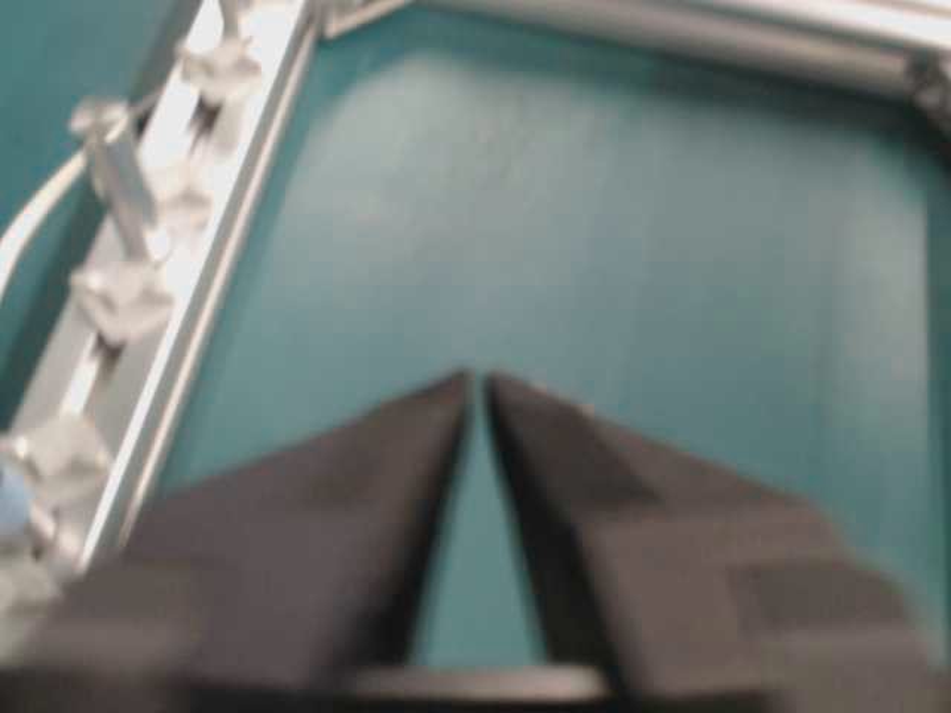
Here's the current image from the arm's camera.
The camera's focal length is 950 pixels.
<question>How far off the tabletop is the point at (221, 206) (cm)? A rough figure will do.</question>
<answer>3 cm.</answer>
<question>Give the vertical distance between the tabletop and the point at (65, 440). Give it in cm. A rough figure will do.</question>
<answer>4 cm.</answer>
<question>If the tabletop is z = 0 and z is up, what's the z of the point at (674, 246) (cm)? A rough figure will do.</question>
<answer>0 cm.</answer>
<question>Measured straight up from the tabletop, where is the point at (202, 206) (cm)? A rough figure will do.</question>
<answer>3 cm.</answer>
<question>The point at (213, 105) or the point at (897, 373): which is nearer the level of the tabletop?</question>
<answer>The point at (897, 373).</answer>
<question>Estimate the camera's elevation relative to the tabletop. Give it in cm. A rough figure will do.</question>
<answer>25 cm.</answer>
